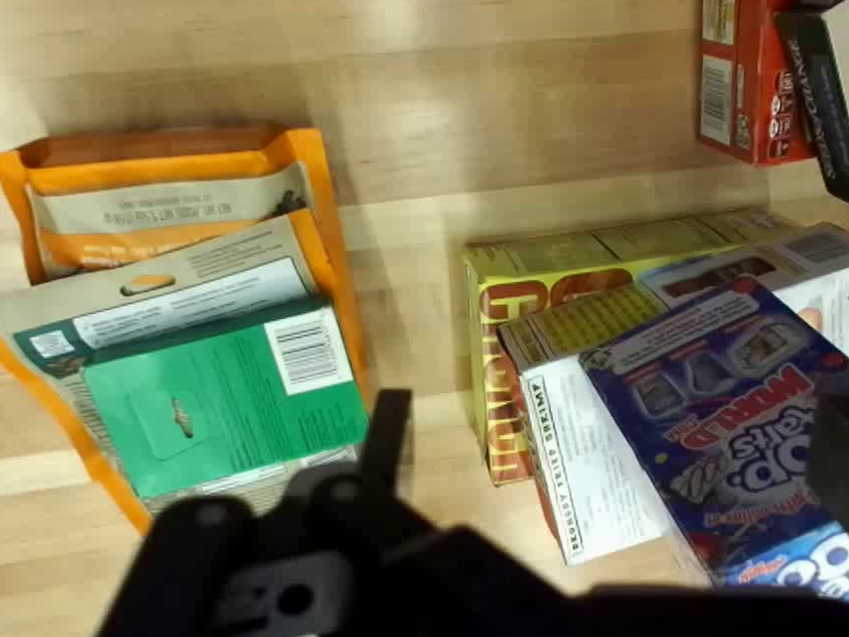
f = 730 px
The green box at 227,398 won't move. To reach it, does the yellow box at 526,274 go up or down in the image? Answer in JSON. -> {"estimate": "down"}
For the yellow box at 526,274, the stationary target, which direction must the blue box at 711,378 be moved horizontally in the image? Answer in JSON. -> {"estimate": "left"}
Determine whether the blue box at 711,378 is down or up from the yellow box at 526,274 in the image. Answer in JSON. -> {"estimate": "down"}
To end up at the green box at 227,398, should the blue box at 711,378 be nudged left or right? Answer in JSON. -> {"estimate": "left"}
